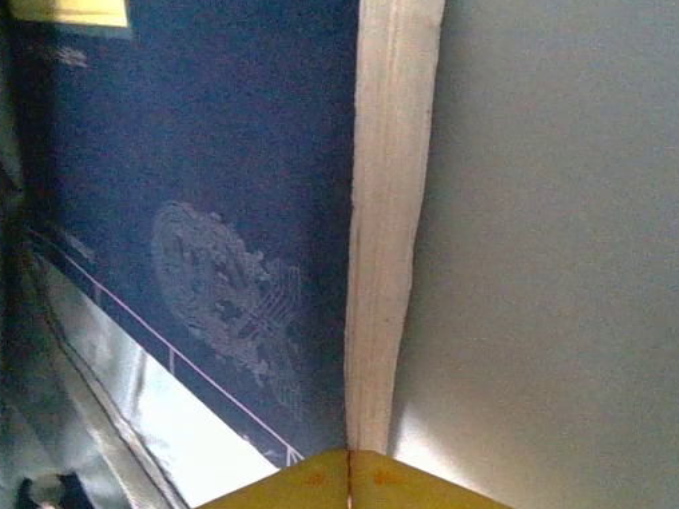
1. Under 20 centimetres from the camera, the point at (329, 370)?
yes
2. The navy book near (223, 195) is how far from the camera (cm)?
That's 12.0 centimetres.
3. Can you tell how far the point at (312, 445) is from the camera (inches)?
Roughly 4.8 inches.
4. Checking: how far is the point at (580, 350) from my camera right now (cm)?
Looks like 8.4 centimetres.
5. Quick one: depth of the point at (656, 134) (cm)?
Depth: 7.0 centimetres.
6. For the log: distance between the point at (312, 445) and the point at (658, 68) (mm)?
Around 99 millimetres, point to point.
